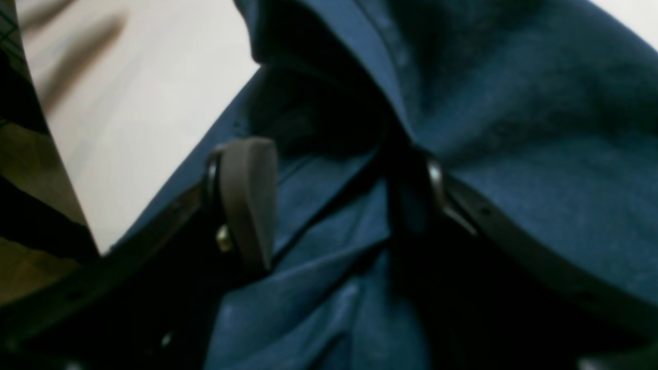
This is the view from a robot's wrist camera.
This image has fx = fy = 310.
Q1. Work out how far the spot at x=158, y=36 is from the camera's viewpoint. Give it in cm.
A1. 21.3 cm.

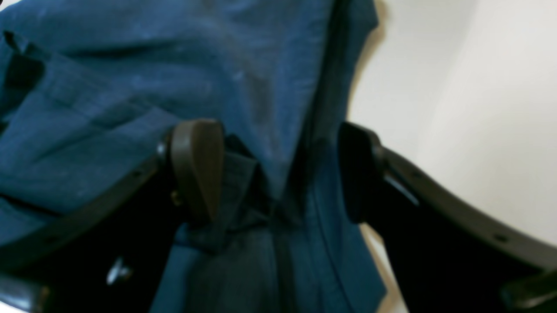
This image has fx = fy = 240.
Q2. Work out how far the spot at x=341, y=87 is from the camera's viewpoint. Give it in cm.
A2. 12.1 cm.

